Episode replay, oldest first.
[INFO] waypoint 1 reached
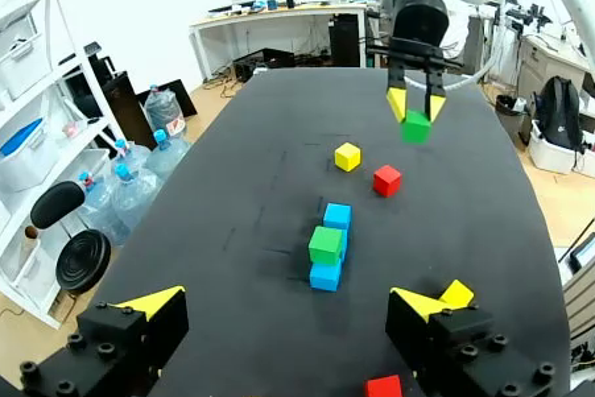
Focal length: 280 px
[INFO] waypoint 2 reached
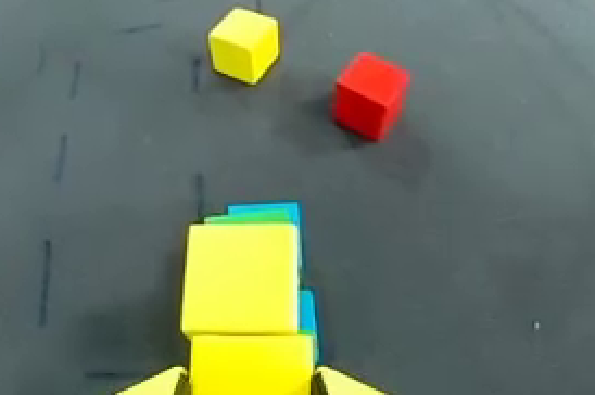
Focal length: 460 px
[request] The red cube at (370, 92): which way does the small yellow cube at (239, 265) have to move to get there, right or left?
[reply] Right
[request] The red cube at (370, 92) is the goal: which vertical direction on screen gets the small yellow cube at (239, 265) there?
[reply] Up
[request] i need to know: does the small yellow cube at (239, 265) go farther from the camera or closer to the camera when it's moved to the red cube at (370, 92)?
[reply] Farther
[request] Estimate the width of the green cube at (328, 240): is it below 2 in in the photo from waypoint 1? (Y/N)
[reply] Y
